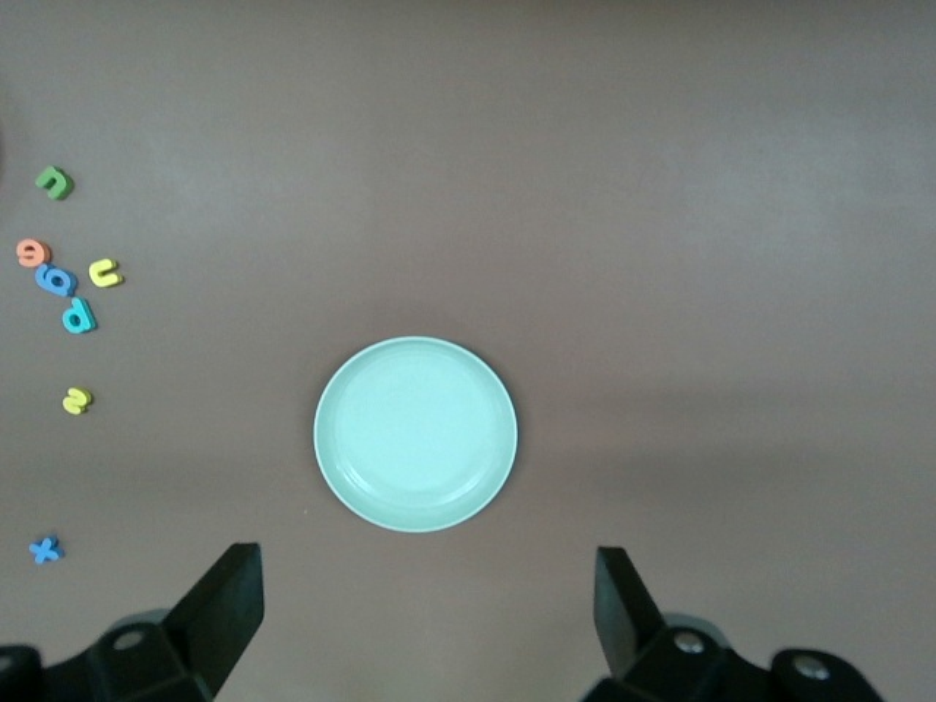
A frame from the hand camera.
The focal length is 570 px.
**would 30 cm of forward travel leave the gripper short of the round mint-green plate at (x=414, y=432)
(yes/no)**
Yes

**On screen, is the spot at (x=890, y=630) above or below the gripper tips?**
Below

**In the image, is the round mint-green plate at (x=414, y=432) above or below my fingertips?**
Above

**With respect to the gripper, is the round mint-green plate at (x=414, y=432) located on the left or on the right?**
left

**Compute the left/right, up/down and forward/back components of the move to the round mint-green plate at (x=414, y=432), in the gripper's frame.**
4.3 cm to the left / 6.7 cm down / 40.6 cm forward

